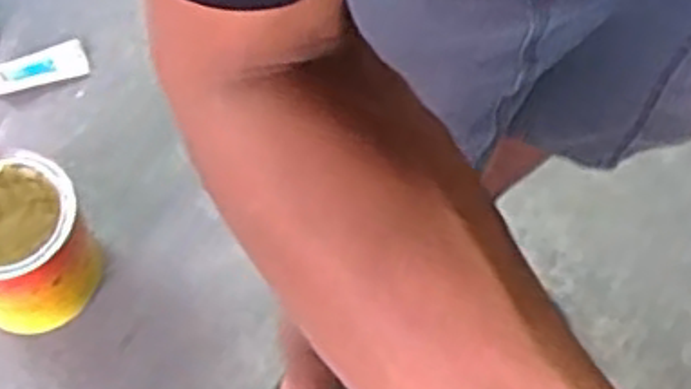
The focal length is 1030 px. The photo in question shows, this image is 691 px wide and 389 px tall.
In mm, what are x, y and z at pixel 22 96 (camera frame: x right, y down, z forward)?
(-435, -131, 1350)

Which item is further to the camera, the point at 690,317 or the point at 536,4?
the point at 690,317

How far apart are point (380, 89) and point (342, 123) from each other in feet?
0.099

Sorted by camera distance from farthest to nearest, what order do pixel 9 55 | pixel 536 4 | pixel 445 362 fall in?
pixel 9 55, pixel 536 4, pixel 445 362

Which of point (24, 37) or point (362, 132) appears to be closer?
point (362, 132)

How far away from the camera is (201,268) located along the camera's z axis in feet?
4.083

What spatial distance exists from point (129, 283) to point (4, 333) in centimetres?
15.7

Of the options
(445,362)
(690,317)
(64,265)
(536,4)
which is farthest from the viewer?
(690,317)

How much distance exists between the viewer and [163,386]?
1168 mm

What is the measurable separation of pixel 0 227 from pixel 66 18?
1.193 feet

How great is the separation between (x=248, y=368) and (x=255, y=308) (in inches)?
2.81

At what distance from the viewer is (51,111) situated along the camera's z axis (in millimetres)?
1347

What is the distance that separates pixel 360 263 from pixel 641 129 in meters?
0.586

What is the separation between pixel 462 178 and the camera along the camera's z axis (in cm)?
33.3

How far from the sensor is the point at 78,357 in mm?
1185

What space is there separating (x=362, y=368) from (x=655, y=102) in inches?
21.70

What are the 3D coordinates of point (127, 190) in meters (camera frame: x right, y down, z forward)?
(-0.277, -0.004, 1.290)

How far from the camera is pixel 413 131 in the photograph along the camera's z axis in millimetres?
334

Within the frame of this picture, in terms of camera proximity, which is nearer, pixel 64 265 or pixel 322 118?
pixel 322 118

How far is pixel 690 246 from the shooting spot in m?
1.288

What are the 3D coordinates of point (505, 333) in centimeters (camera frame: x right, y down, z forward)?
(4.5, 4.0, 30.4)

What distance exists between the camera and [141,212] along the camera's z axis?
1.280 meters

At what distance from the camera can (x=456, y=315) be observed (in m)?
0.304
